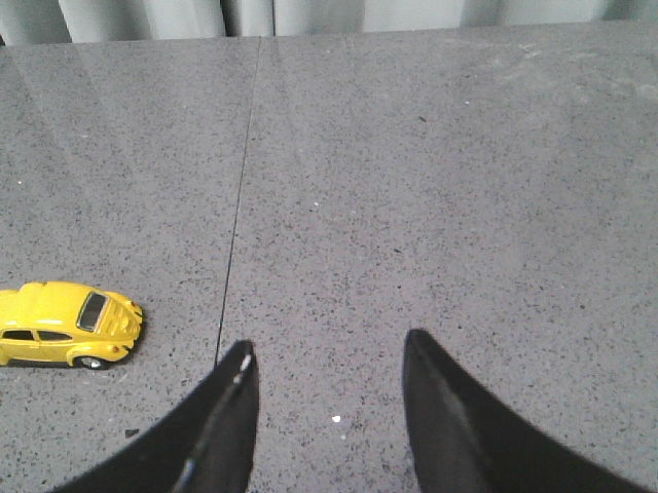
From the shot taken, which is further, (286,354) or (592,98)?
(592,98)

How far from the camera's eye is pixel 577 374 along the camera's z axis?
30.2 centimetres

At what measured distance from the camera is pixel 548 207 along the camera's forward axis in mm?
399

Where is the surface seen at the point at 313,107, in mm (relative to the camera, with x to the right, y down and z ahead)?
(-13, -127, 506)

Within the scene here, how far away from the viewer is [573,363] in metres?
0.307

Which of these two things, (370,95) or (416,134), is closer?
(416,134)

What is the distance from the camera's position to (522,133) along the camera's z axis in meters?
0.467

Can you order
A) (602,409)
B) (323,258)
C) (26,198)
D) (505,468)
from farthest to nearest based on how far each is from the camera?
(26,198), (323,258), (602,409), (505,468)

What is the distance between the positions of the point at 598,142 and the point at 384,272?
24.9cm

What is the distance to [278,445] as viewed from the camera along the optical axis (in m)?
0.278

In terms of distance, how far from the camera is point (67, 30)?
0.654m

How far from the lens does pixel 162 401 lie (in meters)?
0.299

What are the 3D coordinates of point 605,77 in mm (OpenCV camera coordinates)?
(288, -162, 528)

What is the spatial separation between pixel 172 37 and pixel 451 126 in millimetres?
365

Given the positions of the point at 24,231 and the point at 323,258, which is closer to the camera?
the point at 323,258

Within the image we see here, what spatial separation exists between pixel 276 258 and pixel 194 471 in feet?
1.005

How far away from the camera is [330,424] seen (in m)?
0.285

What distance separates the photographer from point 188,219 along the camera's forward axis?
402 millimetres

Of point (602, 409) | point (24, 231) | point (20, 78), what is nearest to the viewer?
point (602, 409)

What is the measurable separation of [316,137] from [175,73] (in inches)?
7.79

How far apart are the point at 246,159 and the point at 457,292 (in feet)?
0.720

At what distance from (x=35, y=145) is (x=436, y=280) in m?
0.386

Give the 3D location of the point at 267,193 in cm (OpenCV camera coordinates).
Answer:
(-4.8, -3.4, 42.1)
